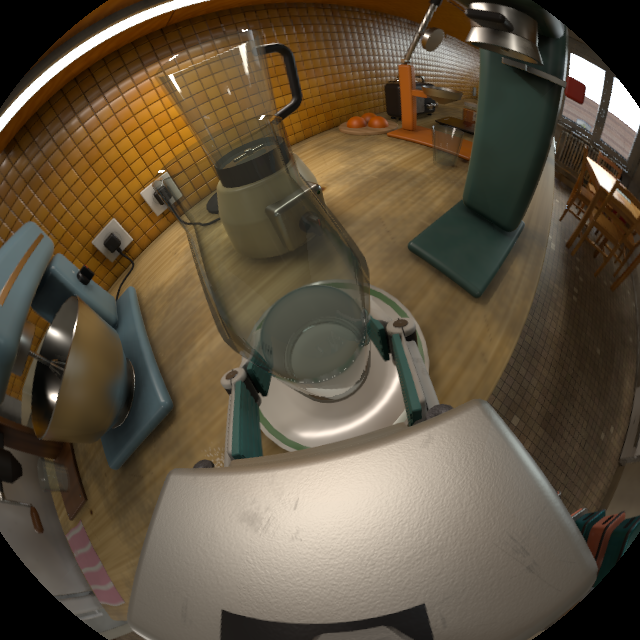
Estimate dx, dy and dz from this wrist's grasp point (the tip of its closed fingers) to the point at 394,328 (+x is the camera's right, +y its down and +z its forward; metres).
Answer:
(0.044, -0.007, -0.051)

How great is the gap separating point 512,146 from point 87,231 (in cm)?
80.2

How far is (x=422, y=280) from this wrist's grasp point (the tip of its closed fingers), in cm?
17.3

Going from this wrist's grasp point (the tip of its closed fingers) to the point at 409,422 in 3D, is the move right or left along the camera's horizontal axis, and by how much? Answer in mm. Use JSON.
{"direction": "right", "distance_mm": 39}

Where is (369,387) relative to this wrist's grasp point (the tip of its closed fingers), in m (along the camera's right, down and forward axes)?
(0.052, 0.055, 0.045)

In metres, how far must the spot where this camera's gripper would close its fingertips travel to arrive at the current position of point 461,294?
0.20

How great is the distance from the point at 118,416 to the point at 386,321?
1.119 ft

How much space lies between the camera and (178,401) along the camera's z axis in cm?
25.3

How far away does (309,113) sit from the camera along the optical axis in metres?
0.53

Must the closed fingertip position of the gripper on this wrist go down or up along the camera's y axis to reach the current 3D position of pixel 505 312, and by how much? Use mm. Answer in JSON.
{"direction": "up", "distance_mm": 21}

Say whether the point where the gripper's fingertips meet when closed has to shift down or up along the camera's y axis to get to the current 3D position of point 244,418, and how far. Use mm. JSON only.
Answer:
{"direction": "down", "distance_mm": 35}

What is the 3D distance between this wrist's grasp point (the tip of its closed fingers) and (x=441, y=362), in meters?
0.14

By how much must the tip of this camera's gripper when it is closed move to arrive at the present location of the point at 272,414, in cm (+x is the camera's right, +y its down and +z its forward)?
(-4.4, 8.3, 4.2)

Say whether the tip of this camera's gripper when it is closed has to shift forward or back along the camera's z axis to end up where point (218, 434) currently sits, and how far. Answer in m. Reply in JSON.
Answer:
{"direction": "forward", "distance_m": 0.053}

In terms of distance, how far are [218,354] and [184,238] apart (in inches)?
12.81

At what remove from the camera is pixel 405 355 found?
99mm

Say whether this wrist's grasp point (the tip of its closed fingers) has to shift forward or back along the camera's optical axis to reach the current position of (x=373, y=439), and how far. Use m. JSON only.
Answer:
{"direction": "back", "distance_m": 0.123}

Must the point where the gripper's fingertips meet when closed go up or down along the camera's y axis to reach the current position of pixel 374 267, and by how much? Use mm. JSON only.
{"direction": "up", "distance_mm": 80}

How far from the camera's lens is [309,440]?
0.642 ft

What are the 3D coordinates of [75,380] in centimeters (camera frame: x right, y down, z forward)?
(-24.8, 6.1, 13.3)
